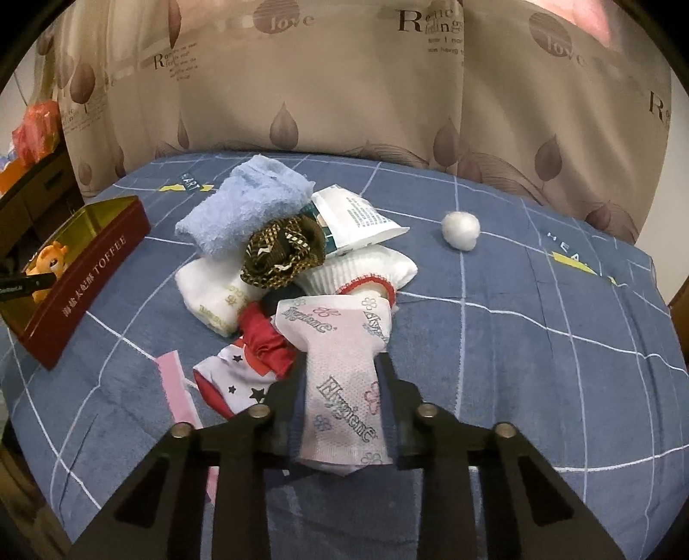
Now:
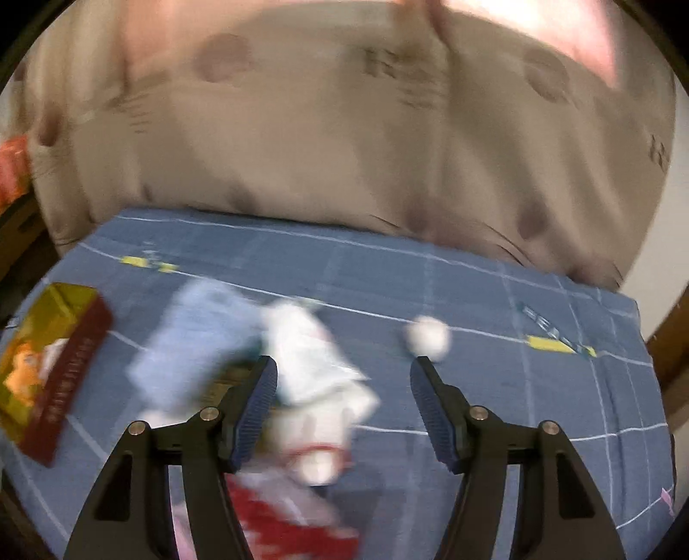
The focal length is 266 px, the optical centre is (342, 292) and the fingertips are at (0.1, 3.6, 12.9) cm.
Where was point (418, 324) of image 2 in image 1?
[452, 215]
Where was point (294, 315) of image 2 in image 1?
[341, 193]
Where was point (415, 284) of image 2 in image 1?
[446, 200]
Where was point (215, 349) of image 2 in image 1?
[269, 199]
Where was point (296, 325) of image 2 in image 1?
[343, 197]
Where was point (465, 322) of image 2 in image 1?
[492, 229]
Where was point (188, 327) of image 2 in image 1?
[243, 187]
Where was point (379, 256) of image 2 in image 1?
[412, 180]
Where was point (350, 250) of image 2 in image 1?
[385, 175]
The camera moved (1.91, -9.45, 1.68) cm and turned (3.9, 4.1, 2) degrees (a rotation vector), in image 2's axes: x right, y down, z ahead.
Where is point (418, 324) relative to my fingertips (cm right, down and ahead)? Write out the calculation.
Same point in image 1: (452, 215)
Lens distortion: too large to triangulate
Estimated depth ≈ 24.1 cm
Right of the camera ≈ 7.1 cm
Down from the camera ≈ 3.0 cm
Offset = (right, down, depth) - fingertips = (7.1, 3.0, 24.1) - (0.1, 3.6, 12.9) = (7.0, -0.6, 11.2) cm
If I closed now, would that point be between the fingertips? no
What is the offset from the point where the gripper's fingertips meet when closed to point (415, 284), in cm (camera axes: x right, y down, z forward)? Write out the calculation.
Same point in image 1: (446, 200)
Lens distortion: too large to triangulate
Estimated depth ≈ 32.1 cm
Right of the camera ≈ 9.0 cm
Down from the camera ≈ -1.0 cm
Offset = (right, down, depth) - fingertips = (9.0, -1.0, 32.1) - (0.1, 3.6, 12.9) = (8.9, -4.6, 19.2) cm
If I closed now, would that point be between the fingertips? no
